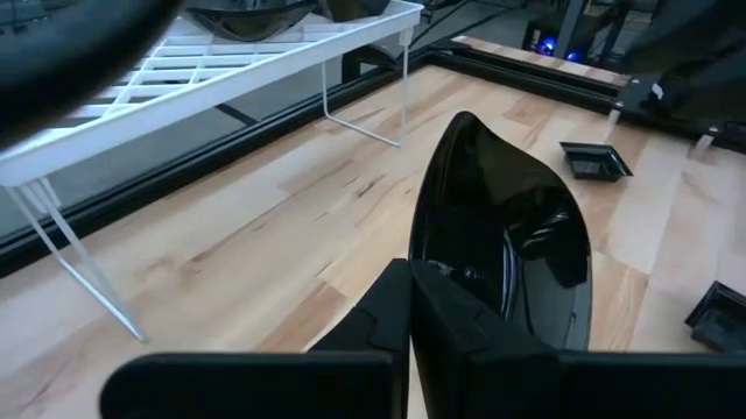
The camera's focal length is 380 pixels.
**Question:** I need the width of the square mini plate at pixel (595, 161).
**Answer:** Something like 6.1 centimeters.

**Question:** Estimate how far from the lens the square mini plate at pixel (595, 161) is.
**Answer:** Maybe 42.3 centimeters.

